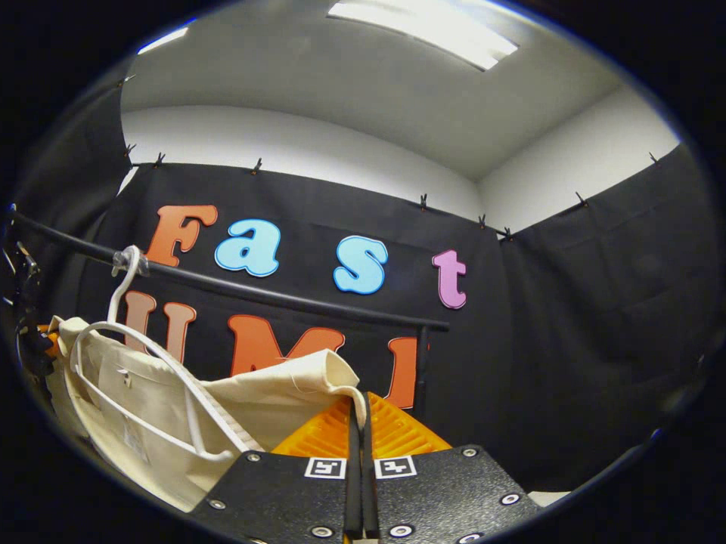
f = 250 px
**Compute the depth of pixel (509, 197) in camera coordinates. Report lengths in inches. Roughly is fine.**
77in

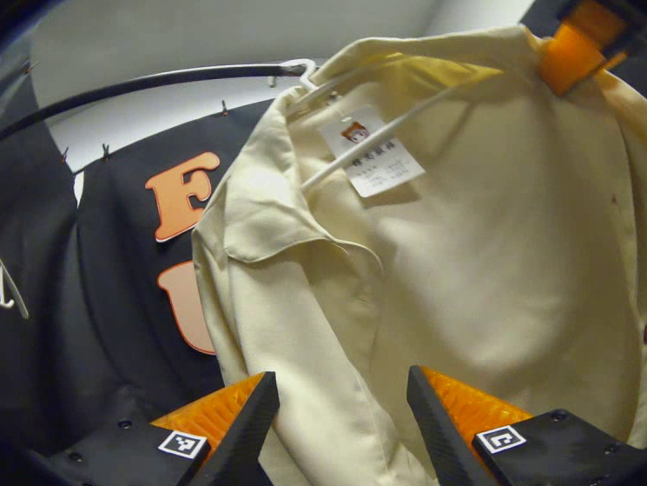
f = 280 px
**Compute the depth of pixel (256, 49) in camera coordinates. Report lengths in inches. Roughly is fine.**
64in

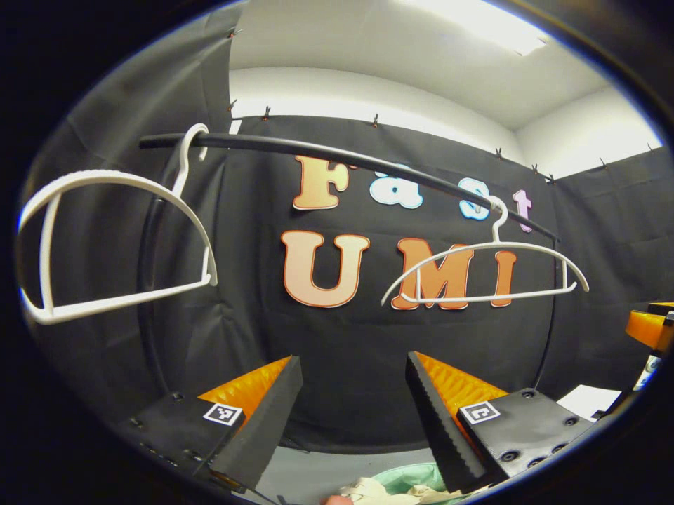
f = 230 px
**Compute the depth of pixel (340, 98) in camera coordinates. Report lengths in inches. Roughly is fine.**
48in

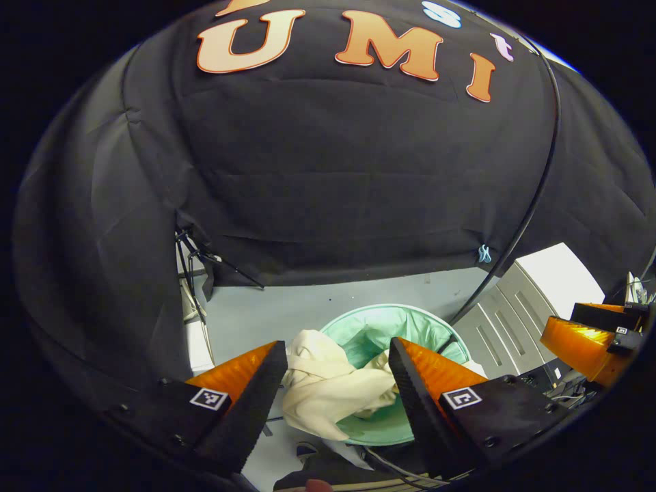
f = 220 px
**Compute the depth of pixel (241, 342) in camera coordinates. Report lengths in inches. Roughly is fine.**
29in

